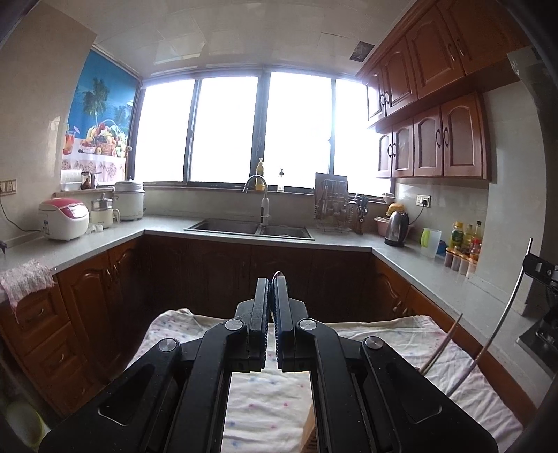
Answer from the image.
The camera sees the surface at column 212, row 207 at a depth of 5.8 ft.
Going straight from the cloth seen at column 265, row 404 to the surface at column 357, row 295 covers 3.7 ft.
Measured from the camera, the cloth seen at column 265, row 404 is 0.9 ft away.
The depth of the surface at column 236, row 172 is 6.2 ft.
